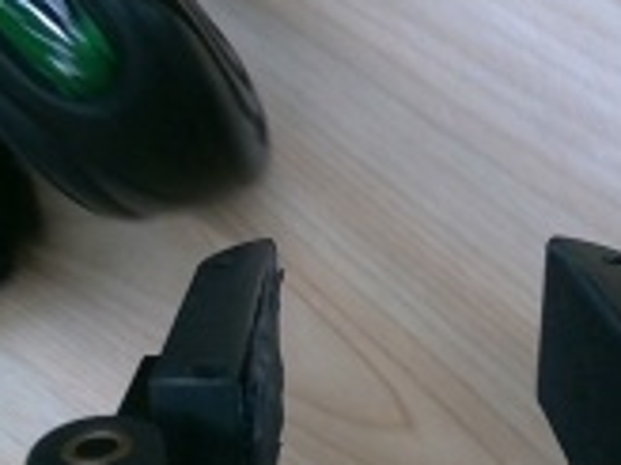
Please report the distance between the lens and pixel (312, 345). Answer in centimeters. 16.9 cm
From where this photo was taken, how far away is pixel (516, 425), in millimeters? 166 mm
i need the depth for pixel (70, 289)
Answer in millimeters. 172 mm
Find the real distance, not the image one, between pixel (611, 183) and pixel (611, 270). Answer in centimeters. 8.7 cm
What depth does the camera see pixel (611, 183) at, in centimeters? 17.2 cm
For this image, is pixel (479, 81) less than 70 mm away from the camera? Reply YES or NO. NO
